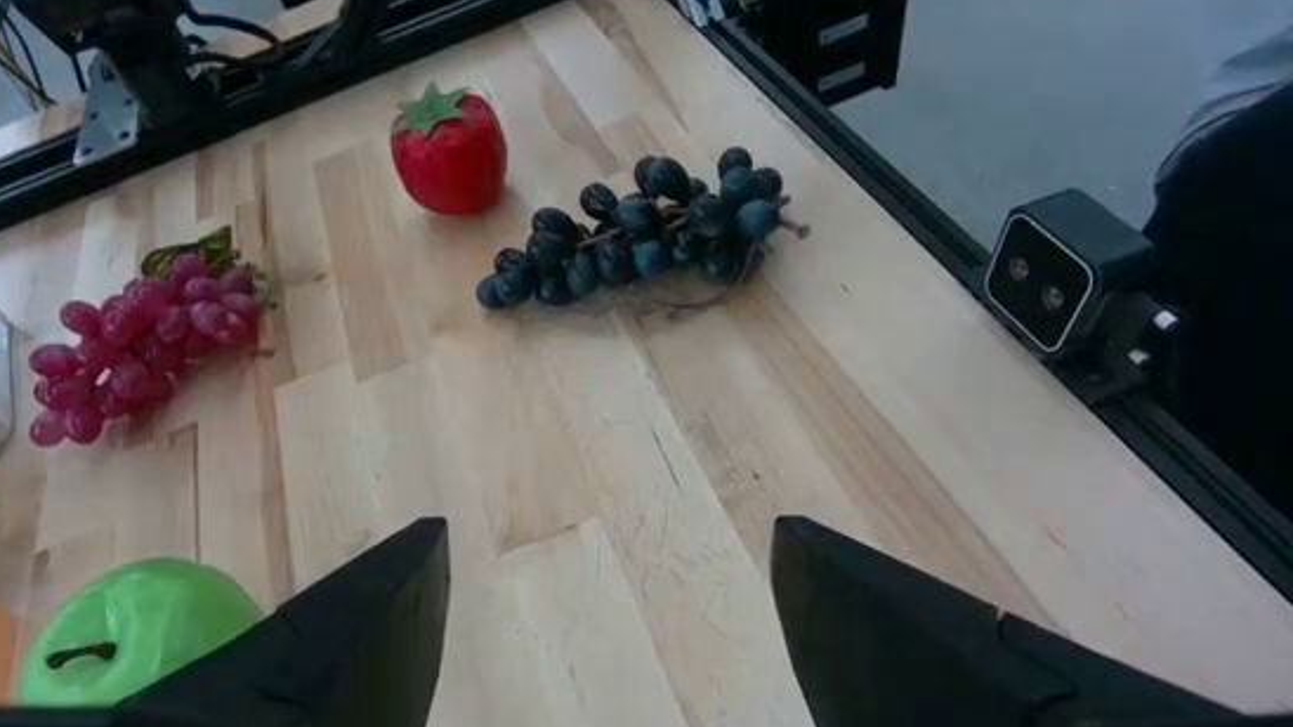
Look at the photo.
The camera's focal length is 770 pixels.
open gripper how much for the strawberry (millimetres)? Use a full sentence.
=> Width-wise, the strawberry comes in at 63 mm.
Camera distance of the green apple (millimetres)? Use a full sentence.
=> The green apple has a depth from the camera of 248 mm.
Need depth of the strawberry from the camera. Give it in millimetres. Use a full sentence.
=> The distance from the camera to the strawberry is 406 mm.
